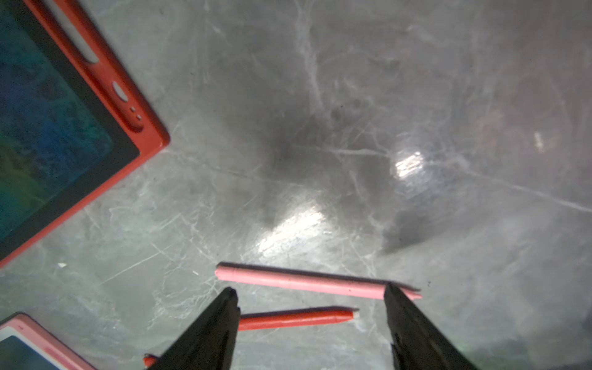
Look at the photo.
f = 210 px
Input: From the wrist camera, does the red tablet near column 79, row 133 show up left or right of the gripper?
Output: left
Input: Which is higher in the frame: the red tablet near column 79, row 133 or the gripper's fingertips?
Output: the red tablet near column 79, row 133
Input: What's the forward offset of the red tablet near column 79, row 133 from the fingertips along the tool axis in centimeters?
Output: 4.0
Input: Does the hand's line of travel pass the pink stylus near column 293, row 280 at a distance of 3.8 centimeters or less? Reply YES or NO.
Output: YES
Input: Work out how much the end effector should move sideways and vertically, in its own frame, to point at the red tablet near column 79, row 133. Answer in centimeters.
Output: left 11.2, up 6.2
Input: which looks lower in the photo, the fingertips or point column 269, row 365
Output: point column 269, row 365
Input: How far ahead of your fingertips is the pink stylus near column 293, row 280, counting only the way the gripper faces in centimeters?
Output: 2.3
